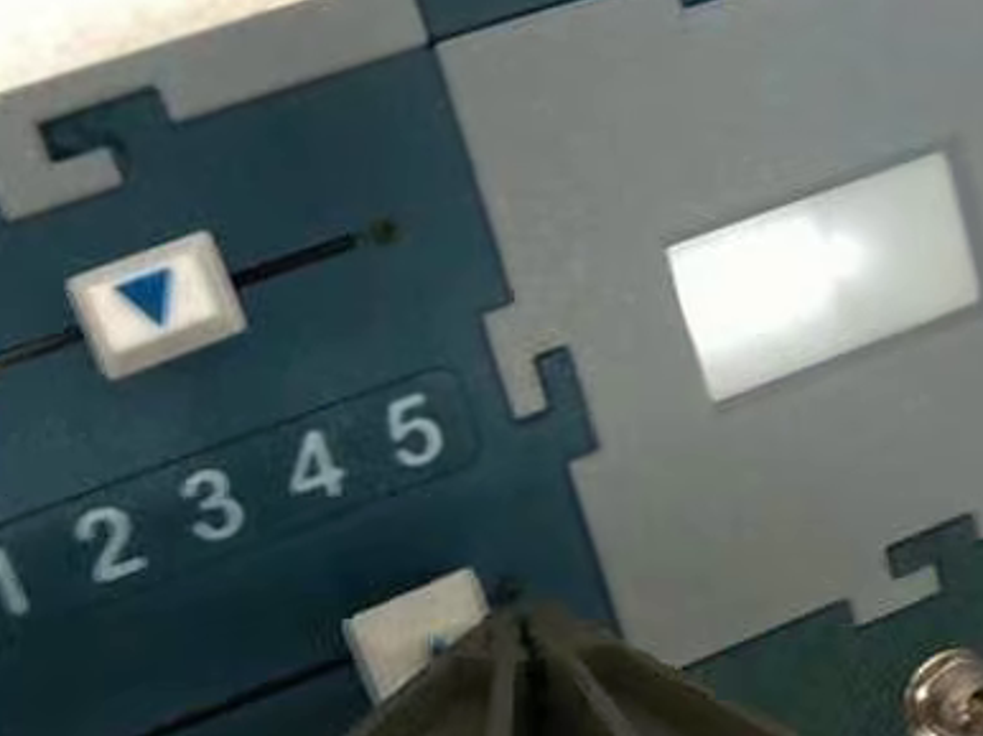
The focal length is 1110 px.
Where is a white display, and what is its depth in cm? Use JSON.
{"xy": [826, 273], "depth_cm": 16.8}
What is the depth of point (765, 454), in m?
0.170
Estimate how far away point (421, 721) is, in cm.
10.2
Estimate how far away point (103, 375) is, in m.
0.148
